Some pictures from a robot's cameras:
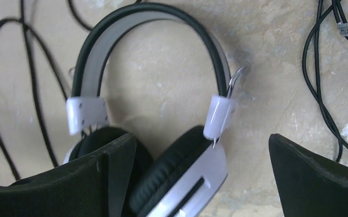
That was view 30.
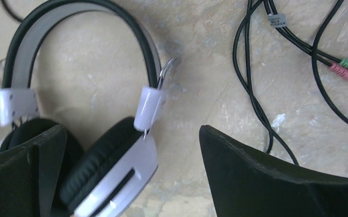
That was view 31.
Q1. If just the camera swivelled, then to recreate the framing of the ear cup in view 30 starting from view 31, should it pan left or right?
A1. left

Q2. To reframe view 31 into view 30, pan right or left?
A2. left

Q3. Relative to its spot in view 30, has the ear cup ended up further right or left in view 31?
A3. left

